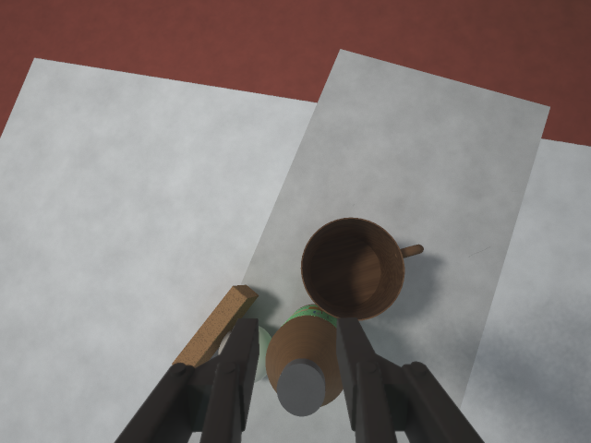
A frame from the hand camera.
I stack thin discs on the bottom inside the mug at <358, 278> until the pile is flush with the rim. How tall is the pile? About 4in
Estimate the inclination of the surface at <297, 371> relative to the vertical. About 90 degrees
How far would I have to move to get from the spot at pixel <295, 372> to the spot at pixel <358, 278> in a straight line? About 9in
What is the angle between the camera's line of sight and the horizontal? About 78 degrees
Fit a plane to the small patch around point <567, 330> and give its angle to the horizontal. About 0 degrees
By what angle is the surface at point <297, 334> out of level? About 62 degrees
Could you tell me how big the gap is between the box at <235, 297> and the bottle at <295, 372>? About 2in
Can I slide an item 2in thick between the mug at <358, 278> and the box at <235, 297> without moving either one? Yes
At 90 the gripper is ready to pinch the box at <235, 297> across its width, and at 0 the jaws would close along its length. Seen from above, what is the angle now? About 52 degrees
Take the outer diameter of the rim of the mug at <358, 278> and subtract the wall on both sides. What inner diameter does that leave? About 4in
